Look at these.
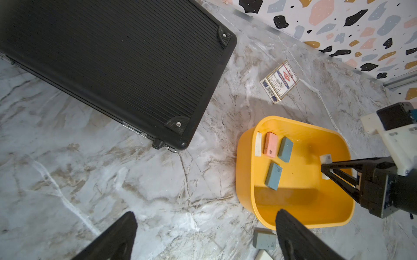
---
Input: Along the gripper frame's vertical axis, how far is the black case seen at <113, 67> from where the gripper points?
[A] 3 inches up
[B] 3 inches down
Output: A
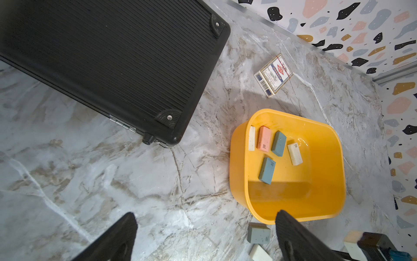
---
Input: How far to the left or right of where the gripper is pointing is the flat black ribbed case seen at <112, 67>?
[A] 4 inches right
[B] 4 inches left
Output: B
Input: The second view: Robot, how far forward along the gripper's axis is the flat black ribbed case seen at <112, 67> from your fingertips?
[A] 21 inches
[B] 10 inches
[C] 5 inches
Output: C
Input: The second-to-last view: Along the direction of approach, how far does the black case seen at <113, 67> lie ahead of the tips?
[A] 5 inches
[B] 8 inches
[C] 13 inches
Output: A
